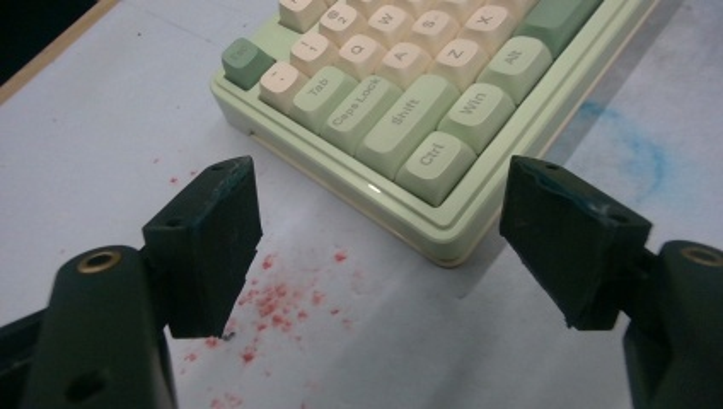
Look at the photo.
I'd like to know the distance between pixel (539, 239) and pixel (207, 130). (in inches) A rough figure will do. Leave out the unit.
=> 7
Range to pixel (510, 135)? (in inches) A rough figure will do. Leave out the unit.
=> 5
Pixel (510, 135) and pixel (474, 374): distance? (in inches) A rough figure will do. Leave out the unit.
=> 3
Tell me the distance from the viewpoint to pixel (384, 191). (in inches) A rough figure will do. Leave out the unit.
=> 5
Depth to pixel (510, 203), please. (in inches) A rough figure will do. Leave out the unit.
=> 4
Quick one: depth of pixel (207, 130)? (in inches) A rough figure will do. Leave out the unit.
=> 8
